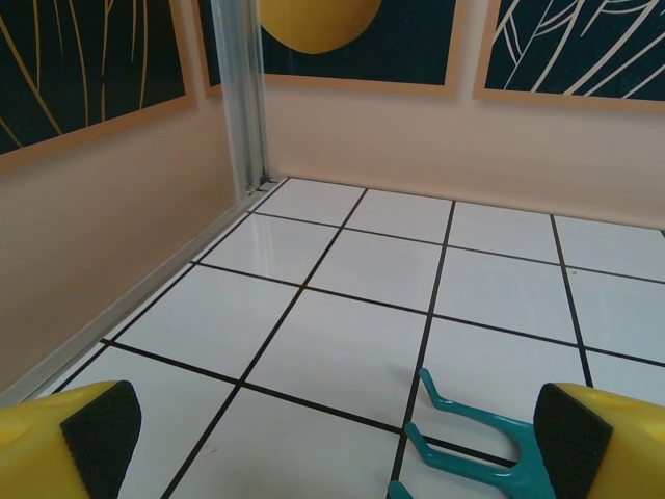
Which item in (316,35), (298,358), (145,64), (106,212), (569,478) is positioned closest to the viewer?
(569,478)

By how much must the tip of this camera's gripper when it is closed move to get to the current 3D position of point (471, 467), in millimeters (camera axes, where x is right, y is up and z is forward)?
(67, -71, 105)

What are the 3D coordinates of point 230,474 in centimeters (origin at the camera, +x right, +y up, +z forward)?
(-4.9, -10.9, 20.0)

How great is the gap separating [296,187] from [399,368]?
29.1 cm

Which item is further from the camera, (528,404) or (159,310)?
(159,310)

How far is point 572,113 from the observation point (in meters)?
0.41

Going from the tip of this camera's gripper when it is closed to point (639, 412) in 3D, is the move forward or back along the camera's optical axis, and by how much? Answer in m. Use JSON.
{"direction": "back", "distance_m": 0.020}

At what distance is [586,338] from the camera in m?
0.28

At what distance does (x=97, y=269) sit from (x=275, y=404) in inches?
8.19

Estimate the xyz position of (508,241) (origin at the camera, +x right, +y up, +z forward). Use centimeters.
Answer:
(16.7, 1.0, 38.5)

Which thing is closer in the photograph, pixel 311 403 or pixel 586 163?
pixel 311 403

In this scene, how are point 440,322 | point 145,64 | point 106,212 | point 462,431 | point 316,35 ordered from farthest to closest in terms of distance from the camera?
point 316,35 > point 145,64 > point 106,212 > point 440,322 > point 462,431

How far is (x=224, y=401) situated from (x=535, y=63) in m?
0.41

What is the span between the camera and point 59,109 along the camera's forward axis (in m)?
0.30

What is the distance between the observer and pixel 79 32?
0.30 metres

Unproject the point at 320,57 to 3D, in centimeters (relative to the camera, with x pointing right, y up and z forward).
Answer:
(-1.2, 22.3, 47.1)

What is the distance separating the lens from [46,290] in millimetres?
299

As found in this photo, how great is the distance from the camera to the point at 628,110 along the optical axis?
396mm

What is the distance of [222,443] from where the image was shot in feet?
0.70

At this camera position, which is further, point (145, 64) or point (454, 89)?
point (454, 89)

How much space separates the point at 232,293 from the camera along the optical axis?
32.2 cm

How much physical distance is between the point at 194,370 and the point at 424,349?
0.15 metres

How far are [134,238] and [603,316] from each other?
0.39 meters

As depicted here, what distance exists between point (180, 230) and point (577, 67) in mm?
432

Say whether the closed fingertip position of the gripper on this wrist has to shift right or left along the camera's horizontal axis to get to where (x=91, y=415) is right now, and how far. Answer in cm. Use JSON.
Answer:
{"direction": "left", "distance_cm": 4.7}

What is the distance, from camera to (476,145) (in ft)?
1.51

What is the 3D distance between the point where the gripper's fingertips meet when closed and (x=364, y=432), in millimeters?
141
